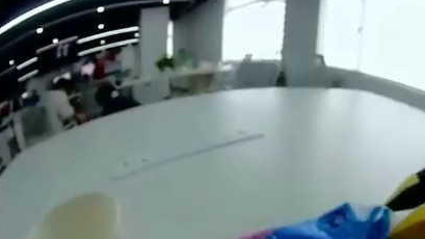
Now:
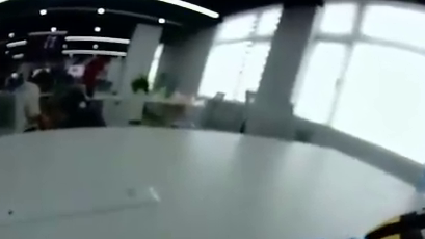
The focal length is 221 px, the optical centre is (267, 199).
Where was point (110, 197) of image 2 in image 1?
[227, 137]
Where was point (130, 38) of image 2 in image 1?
[138, 25]
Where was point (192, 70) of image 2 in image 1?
[210, 38]
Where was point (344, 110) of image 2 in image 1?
[369, 55]
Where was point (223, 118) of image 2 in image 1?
[256, 77]
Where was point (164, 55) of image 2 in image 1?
[177, 31]
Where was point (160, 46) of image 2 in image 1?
[171, 23]
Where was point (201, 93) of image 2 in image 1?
[225, 58]
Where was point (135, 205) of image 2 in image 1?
[250, 138]
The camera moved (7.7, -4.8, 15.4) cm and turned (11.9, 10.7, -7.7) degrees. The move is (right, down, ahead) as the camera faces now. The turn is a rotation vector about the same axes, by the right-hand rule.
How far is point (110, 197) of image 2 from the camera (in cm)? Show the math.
Same point in image 1: (227, 137)
Lens distortion: too large to triangulate
Estimated depth ≈ 25.2 cm
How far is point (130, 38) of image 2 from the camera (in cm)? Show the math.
Same point in image 1: (138, 25)
Lens distortion: too large to triangulate
Estimated depth ≈ 336.0 cm
